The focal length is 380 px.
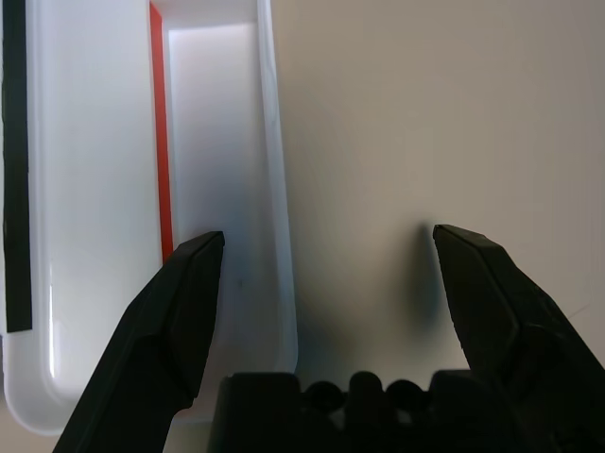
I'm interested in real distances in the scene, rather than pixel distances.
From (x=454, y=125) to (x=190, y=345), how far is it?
0.381ft

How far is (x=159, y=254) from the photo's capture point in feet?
0.423

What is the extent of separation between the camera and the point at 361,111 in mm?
136

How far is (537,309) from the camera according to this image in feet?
0.252

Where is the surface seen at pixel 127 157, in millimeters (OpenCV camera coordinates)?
(-61, -25, 130)

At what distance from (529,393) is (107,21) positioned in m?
0.170

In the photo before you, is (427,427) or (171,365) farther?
(171,365)

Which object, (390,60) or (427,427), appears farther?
(390,60)

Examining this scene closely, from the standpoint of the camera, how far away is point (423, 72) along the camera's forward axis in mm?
138

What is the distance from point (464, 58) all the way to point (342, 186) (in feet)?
0.226

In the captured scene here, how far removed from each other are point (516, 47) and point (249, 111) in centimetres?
10.5

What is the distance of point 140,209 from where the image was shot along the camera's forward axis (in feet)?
0.424

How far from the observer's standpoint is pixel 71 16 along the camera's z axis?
0.133 meters

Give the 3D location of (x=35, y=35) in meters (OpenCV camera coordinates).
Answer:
(-0.096, -0.069, 0.133)

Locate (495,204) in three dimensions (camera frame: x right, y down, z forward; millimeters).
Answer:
(70, -9, 134)

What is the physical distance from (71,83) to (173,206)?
0.057 meters

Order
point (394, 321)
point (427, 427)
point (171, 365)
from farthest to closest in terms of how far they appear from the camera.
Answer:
1. point (394, 321)
2. point (171, 365)
3. point (427, 427)

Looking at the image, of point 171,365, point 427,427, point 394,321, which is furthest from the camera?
point 394,321

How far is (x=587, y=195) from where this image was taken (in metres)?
0.136

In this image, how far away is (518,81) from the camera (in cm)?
14.0

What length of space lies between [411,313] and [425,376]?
21mm

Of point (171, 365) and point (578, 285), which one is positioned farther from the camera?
point (578, 285)

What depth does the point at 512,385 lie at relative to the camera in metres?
0.080
